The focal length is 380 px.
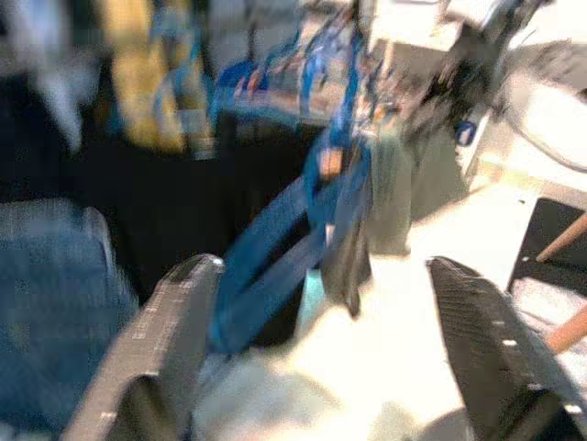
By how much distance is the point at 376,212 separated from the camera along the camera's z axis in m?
0.479

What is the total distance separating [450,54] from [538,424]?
364 mm

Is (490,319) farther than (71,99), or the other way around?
(71,99)

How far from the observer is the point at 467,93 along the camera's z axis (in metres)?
0.358

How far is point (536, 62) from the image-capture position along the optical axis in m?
0.355

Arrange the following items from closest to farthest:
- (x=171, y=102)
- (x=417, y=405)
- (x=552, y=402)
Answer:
(x=552, y=402) < (x=171, y=102) < (x=417, y=405)

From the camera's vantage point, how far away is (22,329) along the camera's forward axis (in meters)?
0.367

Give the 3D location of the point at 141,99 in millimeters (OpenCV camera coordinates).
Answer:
(-205, -158, 491)

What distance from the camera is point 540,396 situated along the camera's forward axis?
65mm

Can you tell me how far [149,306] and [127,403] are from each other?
2.2cm

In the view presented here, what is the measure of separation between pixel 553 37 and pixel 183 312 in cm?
41.0

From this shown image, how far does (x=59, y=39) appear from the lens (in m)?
0.420

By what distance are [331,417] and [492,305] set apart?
1.034m

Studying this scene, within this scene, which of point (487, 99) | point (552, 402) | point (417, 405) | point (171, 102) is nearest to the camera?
point (552, 402)

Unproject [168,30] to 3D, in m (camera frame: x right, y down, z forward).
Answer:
(-0.170, -0.250, 0.492)

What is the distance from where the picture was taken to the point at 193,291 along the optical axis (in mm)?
87

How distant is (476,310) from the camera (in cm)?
8.3

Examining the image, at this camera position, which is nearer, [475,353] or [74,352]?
[475,353]

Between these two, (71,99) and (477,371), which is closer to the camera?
(477,371)

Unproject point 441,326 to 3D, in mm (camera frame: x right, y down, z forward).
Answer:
(41, 30, 106)

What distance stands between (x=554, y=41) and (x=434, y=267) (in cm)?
34.5

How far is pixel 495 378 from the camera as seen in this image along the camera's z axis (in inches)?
2.93

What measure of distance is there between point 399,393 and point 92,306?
3.015 ft
